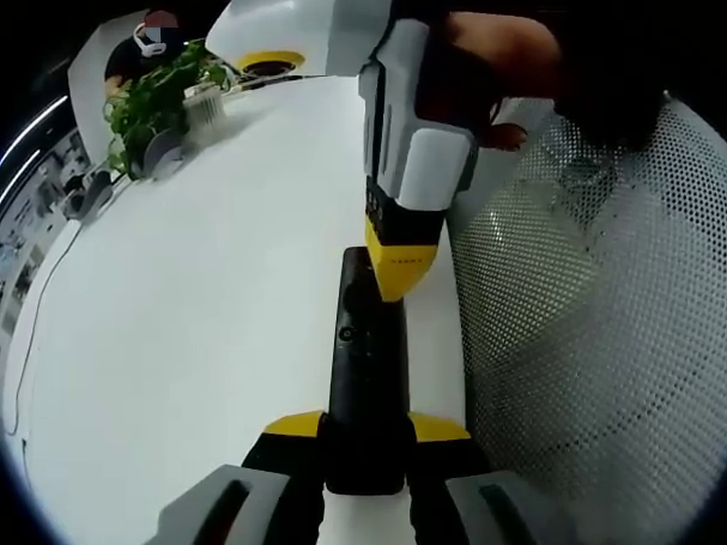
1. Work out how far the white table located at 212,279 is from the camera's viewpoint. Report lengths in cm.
Its depth is about 18.0cm.
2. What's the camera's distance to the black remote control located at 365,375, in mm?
112mm, roughly.
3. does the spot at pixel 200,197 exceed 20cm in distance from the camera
Yes
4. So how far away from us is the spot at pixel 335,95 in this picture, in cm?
Roughly 61.1cm from the viewpoint.
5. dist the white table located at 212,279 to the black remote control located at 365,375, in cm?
14.8cm
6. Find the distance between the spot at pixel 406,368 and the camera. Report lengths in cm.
That's 13.0cm.
